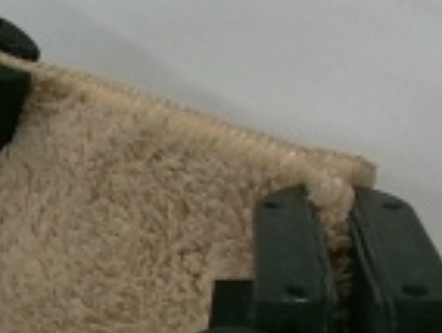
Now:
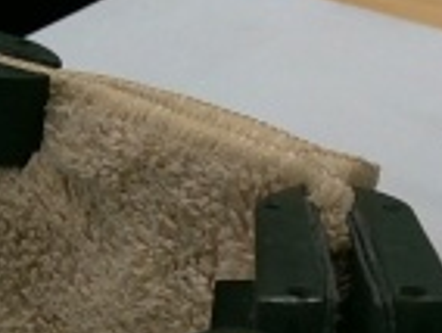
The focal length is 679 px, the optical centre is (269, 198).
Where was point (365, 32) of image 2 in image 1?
out of view
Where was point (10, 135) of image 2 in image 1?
moved
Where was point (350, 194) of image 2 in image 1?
on the gripper
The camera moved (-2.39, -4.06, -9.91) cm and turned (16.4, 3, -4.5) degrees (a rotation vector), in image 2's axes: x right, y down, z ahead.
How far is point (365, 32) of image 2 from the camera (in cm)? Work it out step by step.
In image 1: out of view, so can't triangulate
Depth by eye ~ 50.5 cm
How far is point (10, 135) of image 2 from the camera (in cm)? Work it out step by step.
In image 1: it moved, so can't triangulate
Depth by eye ~ 15.3 cm
